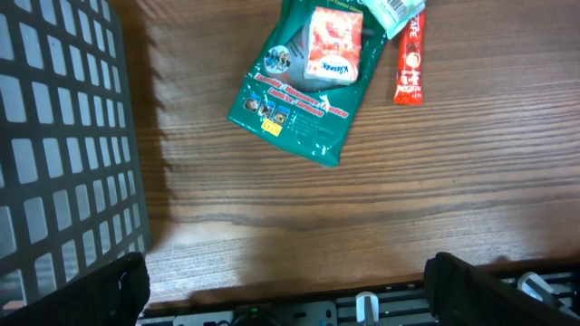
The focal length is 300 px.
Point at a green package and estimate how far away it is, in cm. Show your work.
Location: (296, 109)
Endpoints: (261, 51), (363, 92)
Size in pixels = sqrt((363 - 261)**2 + (92 - 51)**2) = 110 px
True size ~ 12.4 cm
Distance = focal length * true size / size in pixels = 300 * 12.4 / 110 = 33.8 cm
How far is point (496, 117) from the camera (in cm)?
35.7
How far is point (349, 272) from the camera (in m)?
0.378
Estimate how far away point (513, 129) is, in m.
0.359
